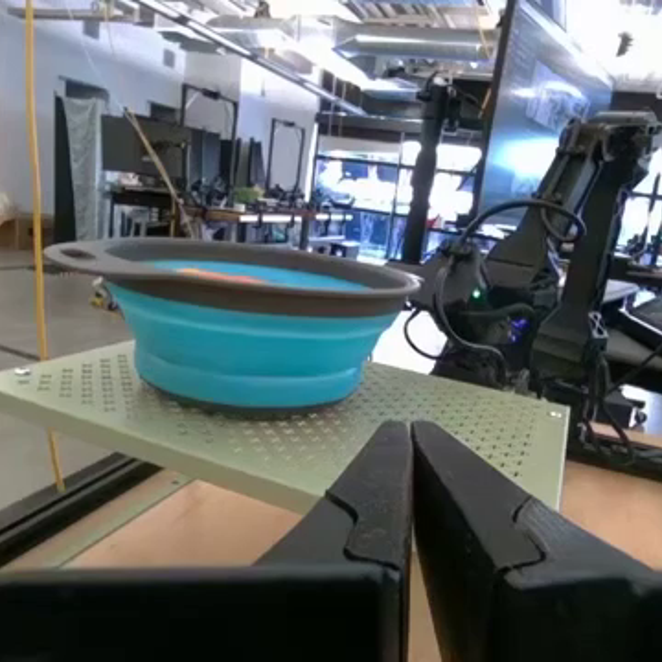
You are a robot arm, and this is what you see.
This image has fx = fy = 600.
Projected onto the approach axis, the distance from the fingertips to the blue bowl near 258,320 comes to 18.0 centimeters.
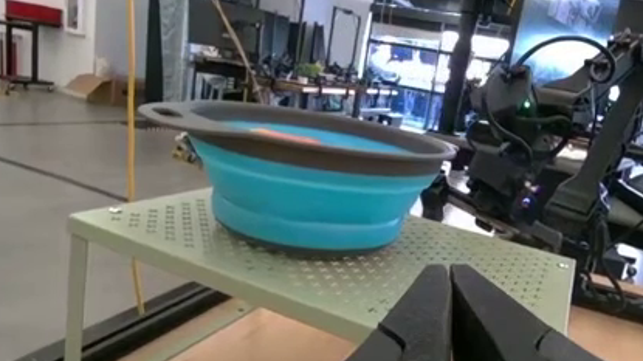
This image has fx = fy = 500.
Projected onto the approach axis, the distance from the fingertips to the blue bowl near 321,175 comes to 17.9 centimeters.
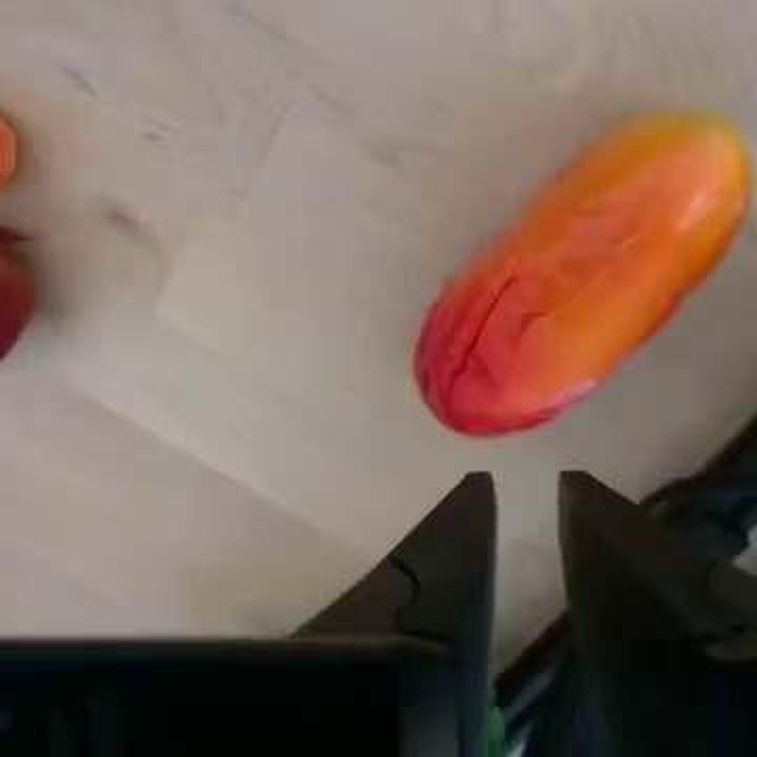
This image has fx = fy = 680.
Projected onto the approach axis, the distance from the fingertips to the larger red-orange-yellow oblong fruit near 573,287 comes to 8.6 centimeters.
